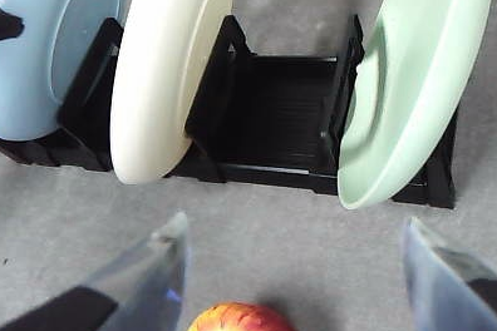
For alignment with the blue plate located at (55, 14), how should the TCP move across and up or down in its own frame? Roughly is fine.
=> left: 17 cm / up: 0 cm
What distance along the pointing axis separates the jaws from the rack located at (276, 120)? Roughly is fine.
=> 32 cm
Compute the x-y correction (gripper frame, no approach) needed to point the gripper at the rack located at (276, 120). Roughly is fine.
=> left: 2 cm / down: 9 cm
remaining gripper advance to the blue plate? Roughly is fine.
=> 28 cm
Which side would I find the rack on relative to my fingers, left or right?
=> left
